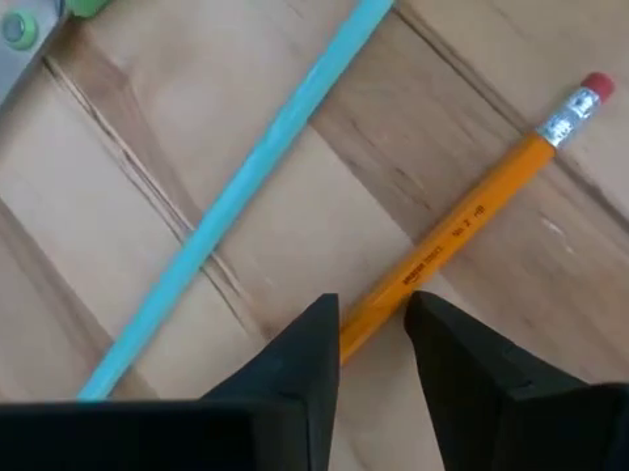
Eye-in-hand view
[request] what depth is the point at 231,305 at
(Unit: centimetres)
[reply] 11.5 cm
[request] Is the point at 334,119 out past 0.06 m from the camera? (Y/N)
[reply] Y
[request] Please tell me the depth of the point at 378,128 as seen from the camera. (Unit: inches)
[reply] 4.2 in
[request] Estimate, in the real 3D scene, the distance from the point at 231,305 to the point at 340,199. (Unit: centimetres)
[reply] 4.1 cm
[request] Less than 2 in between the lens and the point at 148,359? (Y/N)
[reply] N
